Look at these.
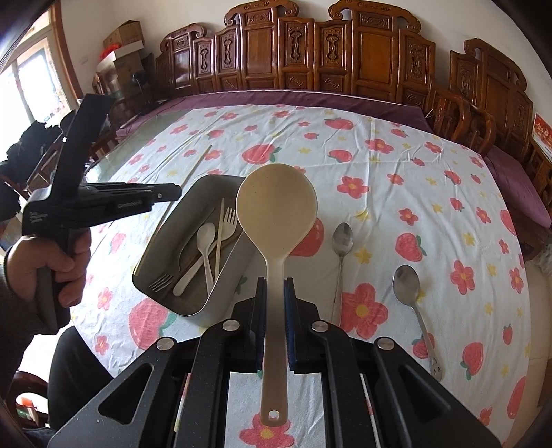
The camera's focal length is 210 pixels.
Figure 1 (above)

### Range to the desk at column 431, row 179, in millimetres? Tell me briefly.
345 millimeters, roughly.

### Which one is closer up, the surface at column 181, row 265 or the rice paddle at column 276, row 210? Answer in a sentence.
The rice paddle at column 276, row 210 is closer.

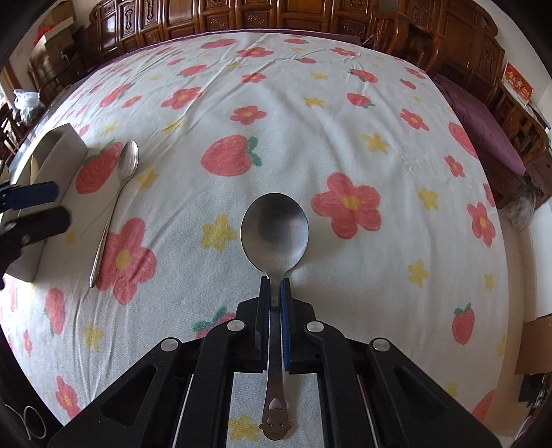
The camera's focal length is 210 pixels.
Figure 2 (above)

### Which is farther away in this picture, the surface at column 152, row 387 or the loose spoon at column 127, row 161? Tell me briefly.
Farther: the loose spoon at column 127, row 161

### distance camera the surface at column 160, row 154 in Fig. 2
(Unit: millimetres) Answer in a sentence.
The surface at column 160, row 154 in Fig. 2 sits about 176 millimeters away.

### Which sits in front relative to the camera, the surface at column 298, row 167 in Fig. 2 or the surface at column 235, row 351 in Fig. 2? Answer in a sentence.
The surface at column 235, row 351 in Fig. 2 sits closer.

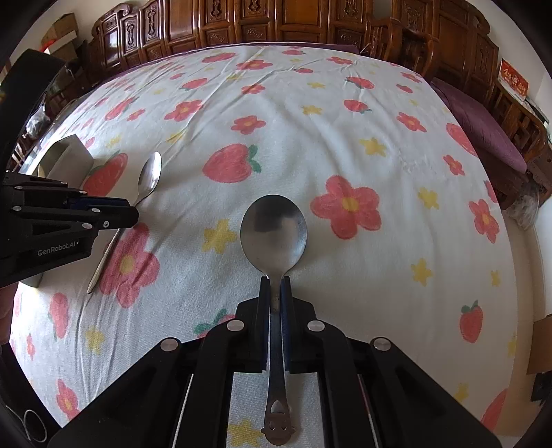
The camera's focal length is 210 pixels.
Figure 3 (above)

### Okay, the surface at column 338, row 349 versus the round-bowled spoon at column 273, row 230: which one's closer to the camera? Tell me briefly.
The surface at column 338, row 349, I think.

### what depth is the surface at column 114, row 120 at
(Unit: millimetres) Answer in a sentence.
It's about 258 millimeters away.

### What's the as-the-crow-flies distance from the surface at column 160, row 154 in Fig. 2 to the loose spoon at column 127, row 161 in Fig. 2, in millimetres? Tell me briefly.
Just about 37 millimeters.

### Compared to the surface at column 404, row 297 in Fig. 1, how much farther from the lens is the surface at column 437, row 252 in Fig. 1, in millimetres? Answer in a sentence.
It's 34 millimeters deeper.

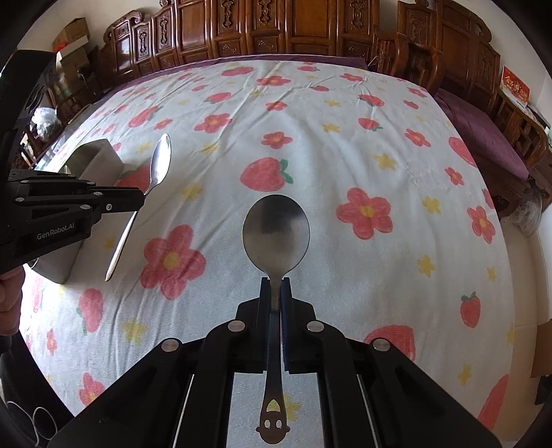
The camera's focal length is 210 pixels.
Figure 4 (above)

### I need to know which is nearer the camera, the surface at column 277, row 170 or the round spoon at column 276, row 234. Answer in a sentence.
I'd say the round spoon at column 276, row 234.

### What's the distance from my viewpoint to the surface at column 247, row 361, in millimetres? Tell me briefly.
Roughly 66 millimeters.

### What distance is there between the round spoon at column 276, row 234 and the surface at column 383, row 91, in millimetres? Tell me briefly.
Best guess: 415 millimeters.

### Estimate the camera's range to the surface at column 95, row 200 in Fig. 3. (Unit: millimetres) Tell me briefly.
Maybe 119 millimeters.

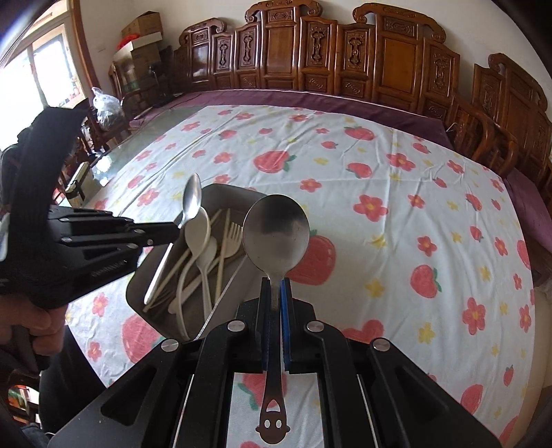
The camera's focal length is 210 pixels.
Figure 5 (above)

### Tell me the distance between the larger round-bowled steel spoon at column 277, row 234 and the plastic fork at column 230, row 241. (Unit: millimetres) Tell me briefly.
Straight line: 163 millimeters.

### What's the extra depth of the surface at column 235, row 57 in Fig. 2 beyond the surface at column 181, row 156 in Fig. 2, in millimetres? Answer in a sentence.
The surface at column 235, row 57 in Fig. 2 sits 97 millimeters further back.

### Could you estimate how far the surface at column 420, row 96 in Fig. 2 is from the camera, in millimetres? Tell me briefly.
Roughly 241 millimeters from the viewpoint.

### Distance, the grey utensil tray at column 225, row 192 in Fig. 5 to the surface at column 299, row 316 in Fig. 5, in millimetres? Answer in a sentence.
I'd say 250 millimeters.

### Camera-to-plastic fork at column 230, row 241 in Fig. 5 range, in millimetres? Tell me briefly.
Maybe 284 millimeters.

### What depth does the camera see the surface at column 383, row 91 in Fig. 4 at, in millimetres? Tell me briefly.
Roughly 325 millimeters from the viewpoint.

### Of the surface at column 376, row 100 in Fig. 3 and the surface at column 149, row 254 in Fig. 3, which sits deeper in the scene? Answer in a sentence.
I'd go with the surface at column 376, row 100 in Fig. 3.

